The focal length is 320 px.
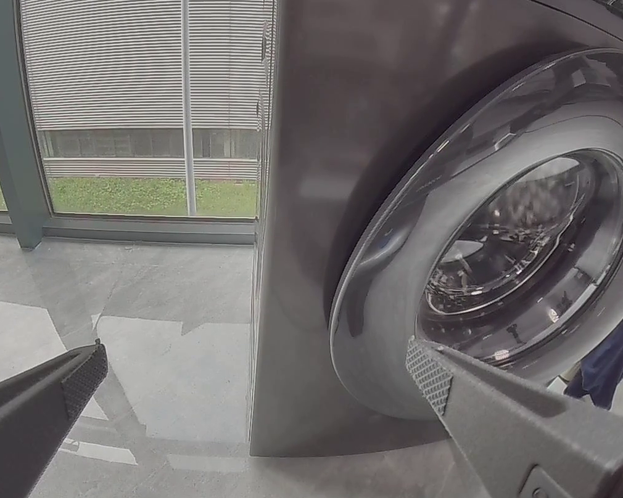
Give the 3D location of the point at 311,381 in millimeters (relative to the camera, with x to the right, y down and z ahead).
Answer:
(3, 162, 391)

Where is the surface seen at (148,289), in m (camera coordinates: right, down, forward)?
(-0.457, 0.129, 0.847)

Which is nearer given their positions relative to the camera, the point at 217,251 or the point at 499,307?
the point at 499,307

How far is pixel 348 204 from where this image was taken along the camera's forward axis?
0.25 meters

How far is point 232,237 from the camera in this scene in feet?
3.48

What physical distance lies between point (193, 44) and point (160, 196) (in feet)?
1.71

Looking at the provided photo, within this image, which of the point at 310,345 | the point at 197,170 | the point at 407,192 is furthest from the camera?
the point at 197,170

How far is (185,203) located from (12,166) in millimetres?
596

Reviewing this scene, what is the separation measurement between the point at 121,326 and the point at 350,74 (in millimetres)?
804

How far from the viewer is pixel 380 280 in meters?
0.26

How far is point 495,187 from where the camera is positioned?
0.775ft

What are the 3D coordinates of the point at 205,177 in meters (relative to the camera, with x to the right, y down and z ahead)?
(-0.344, -0.229, 0.994)

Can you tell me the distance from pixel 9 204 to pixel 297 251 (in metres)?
1.08

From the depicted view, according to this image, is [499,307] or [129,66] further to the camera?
[129,66]

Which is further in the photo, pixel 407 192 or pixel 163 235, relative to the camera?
pixel 163 235

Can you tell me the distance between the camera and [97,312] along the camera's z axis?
0.74 m

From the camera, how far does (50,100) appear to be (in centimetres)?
72.7

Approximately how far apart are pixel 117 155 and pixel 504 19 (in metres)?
1.06

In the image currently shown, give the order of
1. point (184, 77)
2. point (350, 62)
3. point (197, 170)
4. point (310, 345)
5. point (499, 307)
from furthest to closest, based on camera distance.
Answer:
point (197, 170) → point (184, 77) → point (499, 307) → point (310, 345) → point (350, 62)

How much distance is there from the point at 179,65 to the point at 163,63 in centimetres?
4.7

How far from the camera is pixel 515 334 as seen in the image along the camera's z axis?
436 mm

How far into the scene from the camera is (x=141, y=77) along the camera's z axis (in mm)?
760

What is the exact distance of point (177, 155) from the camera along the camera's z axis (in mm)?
930
